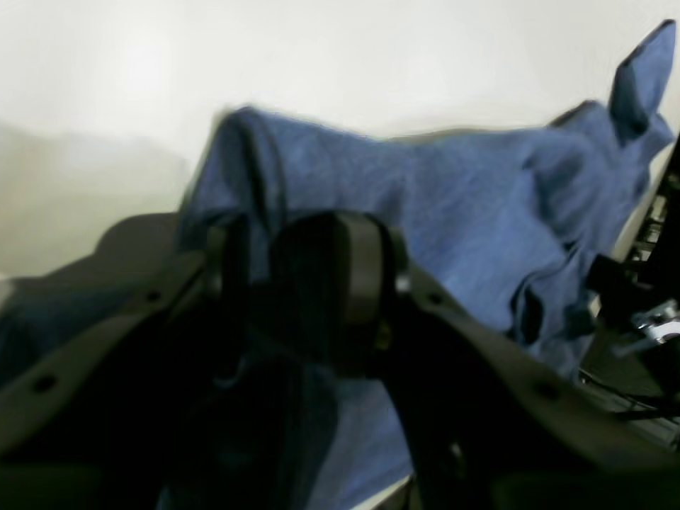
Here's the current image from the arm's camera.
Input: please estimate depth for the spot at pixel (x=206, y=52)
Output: That's 10.8cm.
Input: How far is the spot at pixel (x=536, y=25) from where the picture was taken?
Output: Somewhere near 23.2cm.
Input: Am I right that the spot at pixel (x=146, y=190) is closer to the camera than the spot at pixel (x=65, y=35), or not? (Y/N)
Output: N.
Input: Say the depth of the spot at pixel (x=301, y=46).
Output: Looks like 12.9cm.
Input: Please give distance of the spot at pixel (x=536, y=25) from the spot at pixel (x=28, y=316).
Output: ~28.0cm
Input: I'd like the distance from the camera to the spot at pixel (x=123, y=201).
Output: Looks like 10.6cm.
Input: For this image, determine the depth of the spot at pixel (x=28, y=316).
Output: I'd estimate 9.2cm.
